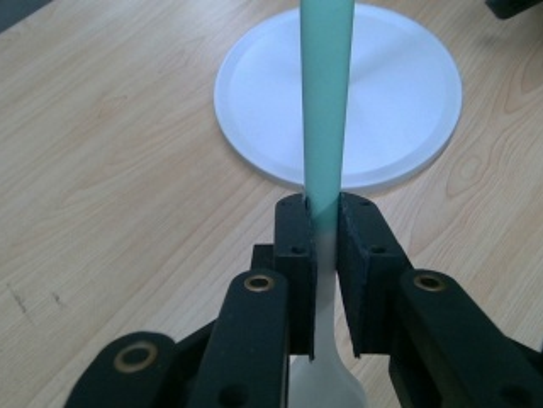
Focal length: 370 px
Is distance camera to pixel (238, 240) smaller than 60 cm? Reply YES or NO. YES
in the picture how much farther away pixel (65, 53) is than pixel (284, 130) ~8.1 cm
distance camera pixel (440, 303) ~6.3 cm
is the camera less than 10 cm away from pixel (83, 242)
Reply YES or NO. NO
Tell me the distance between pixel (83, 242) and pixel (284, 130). ~17.8 cm
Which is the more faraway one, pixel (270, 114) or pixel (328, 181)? Pixel (270, 114)
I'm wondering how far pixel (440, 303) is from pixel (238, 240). ~21.7 cm
